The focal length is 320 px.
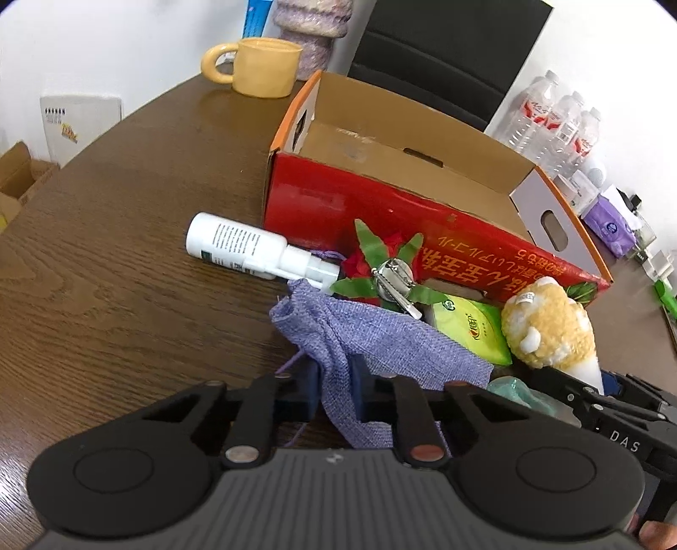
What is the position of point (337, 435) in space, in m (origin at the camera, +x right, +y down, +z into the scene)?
(0.001, 0.081, 0.155)

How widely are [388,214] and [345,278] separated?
1.90 inches

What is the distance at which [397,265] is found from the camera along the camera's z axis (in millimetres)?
190

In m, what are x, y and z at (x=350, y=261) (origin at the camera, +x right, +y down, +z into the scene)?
(0.008, -0.013, 0.187)

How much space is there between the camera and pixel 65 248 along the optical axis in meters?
0.166

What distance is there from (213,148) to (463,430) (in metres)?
0.310

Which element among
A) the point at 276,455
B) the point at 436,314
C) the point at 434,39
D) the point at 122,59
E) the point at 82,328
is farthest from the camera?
the point at 122,59

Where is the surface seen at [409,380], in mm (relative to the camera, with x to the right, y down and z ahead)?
(24, 32, 99)

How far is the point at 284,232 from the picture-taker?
0.699ft

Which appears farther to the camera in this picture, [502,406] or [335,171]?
[335,171]

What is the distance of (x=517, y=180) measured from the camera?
0.392 m

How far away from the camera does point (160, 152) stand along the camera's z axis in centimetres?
25.4

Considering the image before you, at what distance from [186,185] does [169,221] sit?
0.045 meters

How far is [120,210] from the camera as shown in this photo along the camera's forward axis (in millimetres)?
200

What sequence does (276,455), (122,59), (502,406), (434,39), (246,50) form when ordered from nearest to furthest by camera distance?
(276,455) → (502,406) → (246,50) → (434,39) → (122,59)

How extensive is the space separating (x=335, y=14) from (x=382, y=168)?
31.1 centimetres

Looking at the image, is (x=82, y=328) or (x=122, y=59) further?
(x=122, y=59)

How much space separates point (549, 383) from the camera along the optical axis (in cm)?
16.7

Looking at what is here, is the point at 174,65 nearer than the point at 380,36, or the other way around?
the point at 380,36

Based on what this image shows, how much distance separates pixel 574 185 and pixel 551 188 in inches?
10.78

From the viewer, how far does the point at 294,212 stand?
7.79 inches

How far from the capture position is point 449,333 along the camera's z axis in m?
0.193

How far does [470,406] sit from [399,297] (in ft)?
0.370
